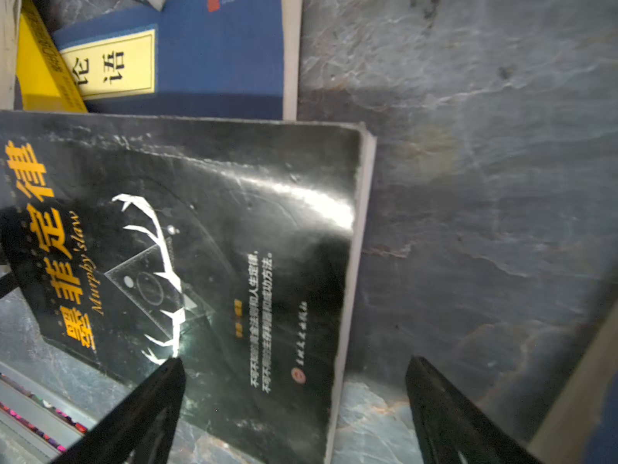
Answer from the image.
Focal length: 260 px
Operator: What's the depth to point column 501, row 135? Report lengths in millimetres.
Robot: ~95 mm
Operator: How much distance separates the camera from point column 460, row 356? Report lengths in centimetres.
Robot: ~10.6 cm
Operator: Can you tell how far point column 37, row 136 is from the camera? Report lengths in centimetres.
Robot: ~11.2 cm
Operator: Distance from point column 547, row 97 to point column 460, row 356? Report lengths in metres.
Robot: ~0.091 m
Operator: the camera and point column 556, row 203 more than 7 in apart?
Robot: No
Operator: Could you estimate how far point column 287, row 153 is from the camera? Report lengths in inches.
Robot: ~3.2 in
